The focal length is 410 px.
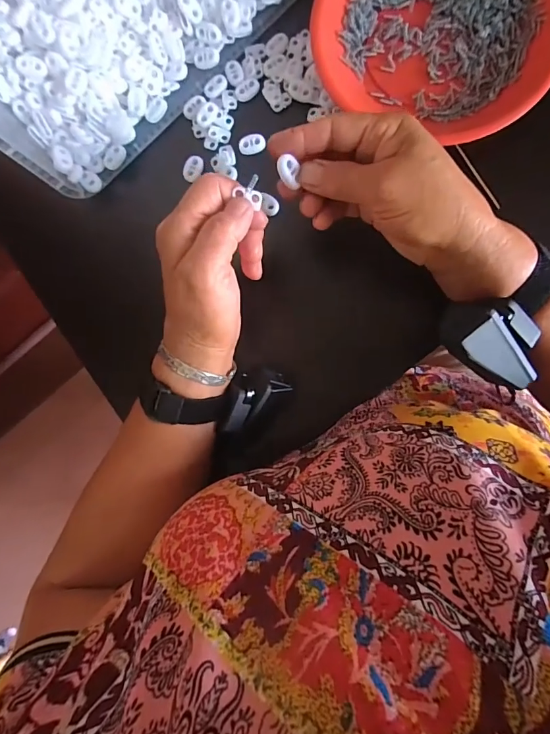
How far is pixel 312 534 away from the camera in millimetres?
207

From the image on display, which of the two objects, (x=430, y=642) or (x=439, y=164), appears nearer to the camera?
(x=430, y=642)

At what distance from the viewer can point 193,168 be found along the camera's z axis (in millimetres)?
348

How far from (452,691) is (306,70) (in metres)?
0.410

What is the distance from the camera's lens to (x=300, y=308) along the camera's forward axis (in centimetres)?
40.9

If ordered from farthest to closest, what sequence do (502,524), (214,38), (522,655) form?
(214,38) → (502,524) → (522,655)

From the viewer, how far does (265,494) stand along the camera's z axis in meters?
0.236

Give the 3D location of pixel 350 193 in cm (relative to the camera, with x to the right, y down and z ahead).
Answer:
(4.6, -10.5, 23.5)

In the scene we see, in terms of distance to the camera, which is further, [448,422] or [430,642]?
[448,422]

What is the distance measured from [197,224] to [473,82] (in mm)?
259

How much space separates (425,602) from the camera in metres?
0.165

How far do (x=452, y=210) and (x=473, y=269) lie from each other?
0.040 m

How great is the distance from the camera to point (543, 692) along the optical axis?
0.133 m

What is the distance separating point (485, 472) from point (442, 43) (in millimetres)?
338

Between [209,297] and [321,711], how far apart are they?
189 mm

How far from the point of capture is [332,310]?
16.03 inches

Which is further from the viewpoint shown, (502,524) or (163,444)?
(163,444)

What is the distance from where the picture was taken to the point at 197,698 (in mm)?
165

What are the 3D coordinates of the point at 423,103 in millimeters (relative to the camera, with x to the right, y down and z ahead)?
(122, -217, 312)

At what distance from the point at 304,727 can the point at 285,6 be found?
0.477m

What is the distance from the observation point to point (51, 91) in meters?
0.333

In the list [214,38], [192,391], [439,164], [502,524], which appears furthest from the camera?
[214,38]

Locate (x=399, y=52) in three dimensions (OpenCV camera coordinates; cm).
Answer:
(10.4, -26.3, 31.5)
